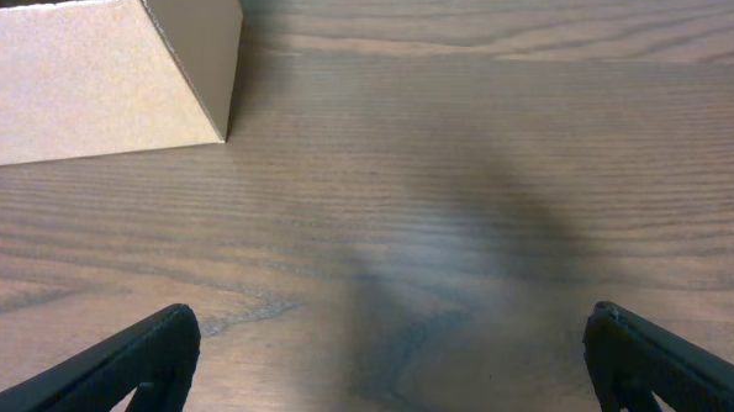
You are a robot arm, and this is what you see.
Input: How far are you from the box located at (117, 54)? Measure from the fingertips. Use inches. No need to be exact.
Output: 7
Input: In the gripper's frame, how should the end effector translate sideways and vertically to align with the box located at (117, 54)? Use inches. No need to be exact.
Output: left 5, then up 2
